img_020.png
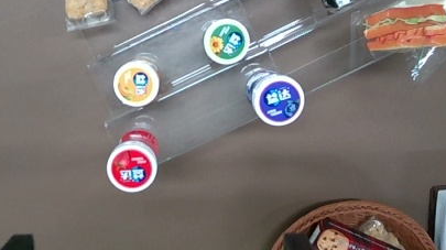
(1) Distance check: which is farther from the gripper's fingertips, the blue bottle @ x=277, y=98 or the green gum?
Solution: green gum
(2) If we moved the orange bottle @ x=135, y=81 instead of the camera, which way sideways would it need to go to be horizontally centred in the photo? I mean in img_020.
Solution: right
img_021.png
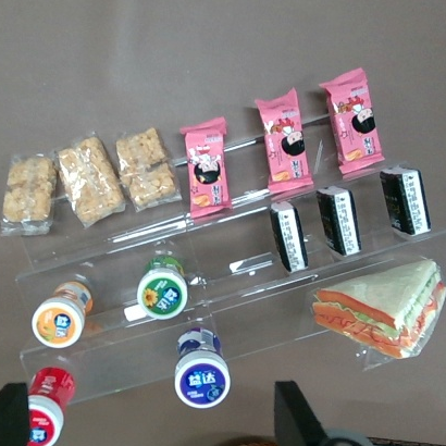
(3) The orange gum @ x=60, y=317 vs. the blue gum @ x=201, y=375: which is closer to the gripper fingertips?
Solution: blue gum
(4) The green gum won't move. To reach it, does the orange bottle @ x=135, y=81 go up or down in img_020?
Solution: up
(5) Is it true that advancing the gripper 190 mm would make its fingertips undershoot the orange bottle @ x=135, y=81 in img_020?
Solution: yep
